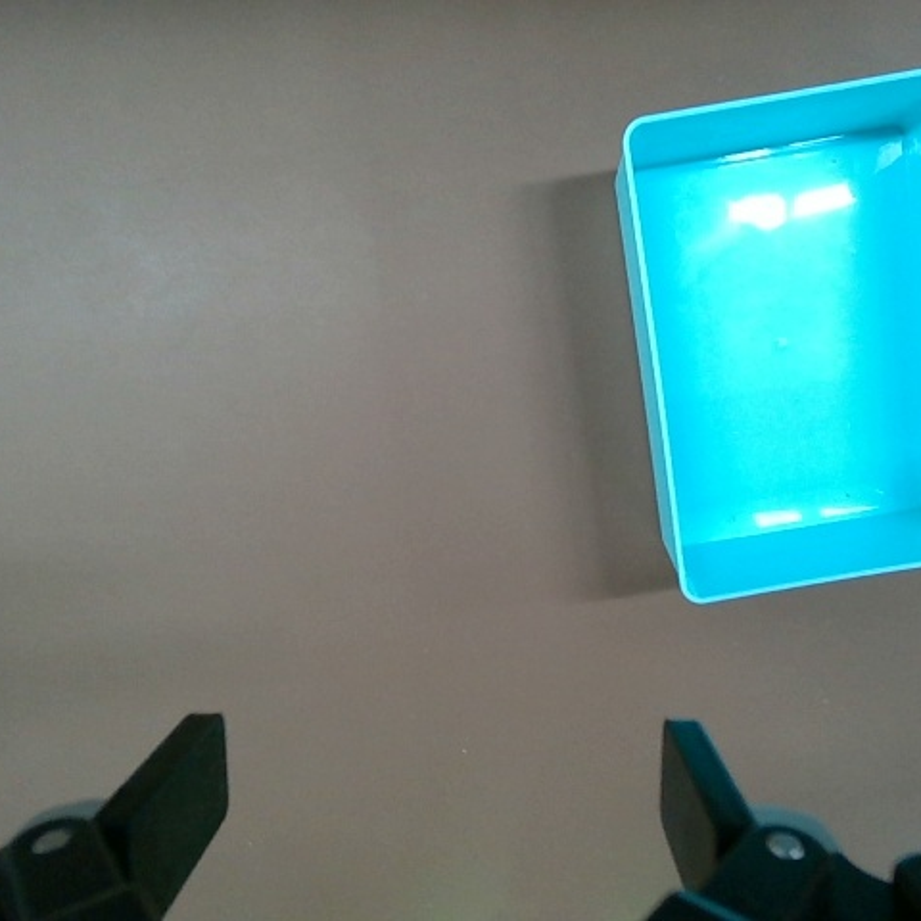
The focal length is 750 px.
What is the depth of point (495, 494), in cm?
60.7
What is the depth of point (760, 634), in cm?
62.6
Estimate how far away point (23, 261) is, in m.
0.577
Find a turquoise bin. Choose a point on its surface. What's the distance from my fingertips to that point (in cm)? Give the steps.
Where the fingertips would meet: pixel (450, 733), depth ≈ 16.4 cm
Turquoise bin: pixel (827, 329), depth ≈ 58.8 cm
Forward = object depth − fingertip depth = 58.8 − 16.4 = 42.4 cm
Right of the fingertips ≈ 27.2 cm
Down from the fingertips ≈ -16.7 cm
Total distance = √(forward² + right² + down²) = √(42.4² + 27.2² + (-16.7)²) = 53.1 cm
